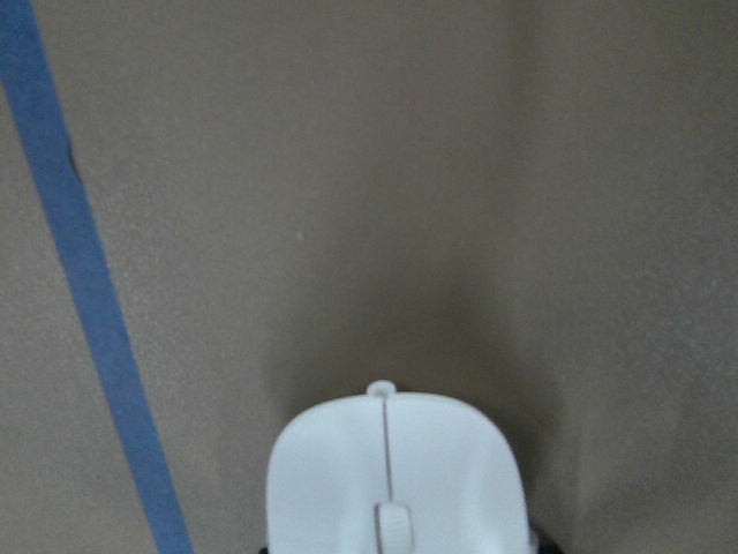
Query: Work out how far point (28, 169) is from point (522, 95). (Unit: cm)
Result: Close to 10.4 cm.
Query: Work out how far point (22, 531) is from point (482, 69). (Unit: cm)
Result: Close to 18.2 cm.
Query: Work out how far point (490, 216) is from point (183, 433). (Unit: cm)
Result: Close to 9.9 cm.
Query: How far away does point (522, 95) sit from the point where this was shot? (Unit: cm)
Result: Close to 10.4 cm.
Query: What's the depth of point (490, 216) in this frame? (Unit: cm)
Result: About 11.4 cm.
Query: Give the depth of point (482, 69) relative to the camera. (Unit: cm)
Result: Around 10.2 cm.
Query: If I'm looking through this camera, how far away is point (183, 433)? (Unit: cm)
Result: I'd estimate 14.5 cm.
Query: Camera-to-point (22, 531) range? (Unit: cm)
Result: It's about 16.1 cm away.
